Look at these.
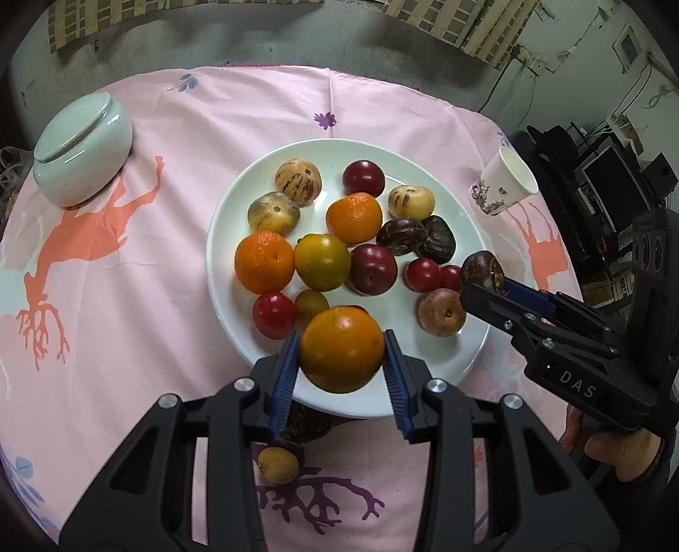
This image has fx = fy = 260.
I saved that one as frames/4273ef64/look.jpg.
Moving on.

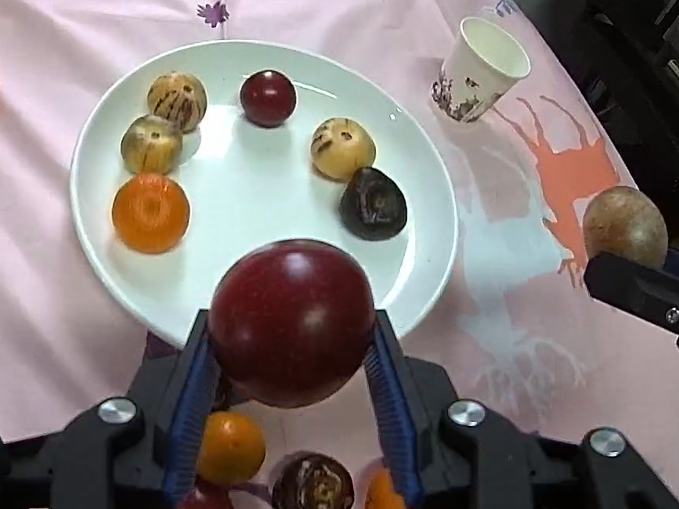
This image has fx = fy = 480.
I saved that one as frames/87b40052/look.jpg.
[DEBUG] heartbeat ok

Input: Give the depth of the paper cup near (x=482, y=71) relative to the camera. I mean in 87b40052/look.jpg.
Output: Somewhere near 36.4 cm.
